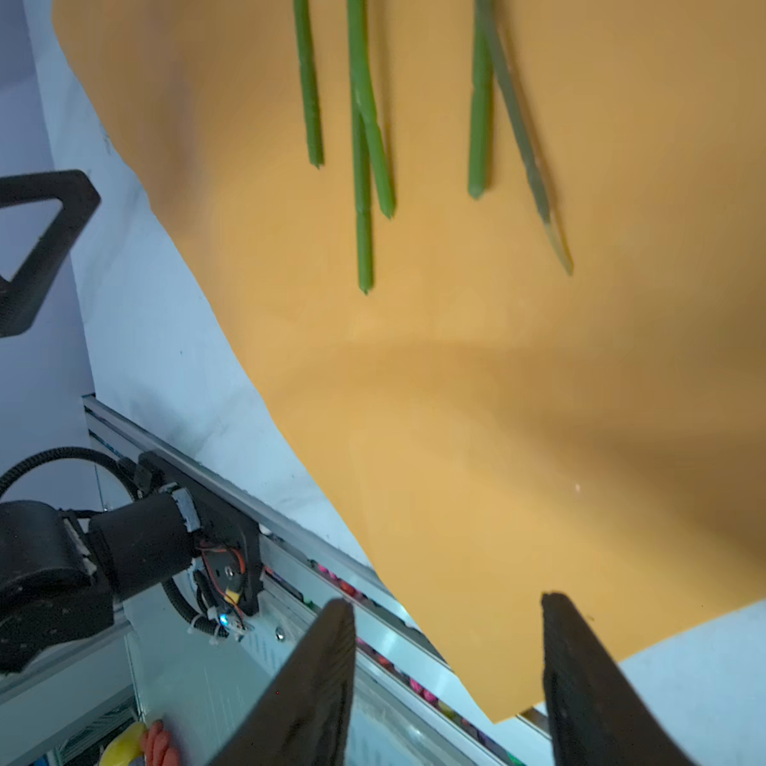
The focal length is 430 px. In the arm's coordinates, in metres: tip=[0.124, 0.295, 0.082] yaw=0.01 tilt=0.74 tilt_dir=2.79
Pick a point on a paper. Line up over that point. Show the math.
Paper: at (652, 435)
Going straight down, the gripper lands at: (567, 496)
Offset right in the picture: about 0.024 m
Offset up in the picture: about 0.026 m
Picture right, in the arm's axes = (cos(yaw), sin(yaw)) = (cos(0.01), sin(0.01)) = (1.000, 0.010)
Picture up, in the arm's axes = (-sin(yaw), cos(yaw)) = (-0.010, 1.000)
Move = offset right * picture right + offset up * picture up = 0.024 * (1.000, 0.010) + 0.026 * (-0.010, 1.000) = (0.024, 0.026) m
Goal = tip + move = (0.124, 0.295) + (0.024, 0.026) = (0.148, 0.321) m
Length of the move = sqrt(0.024^2 + 0.026^2) = 0.035 m
Already lined up (within 0.02 m)? 0.035 >= 0.02, so no
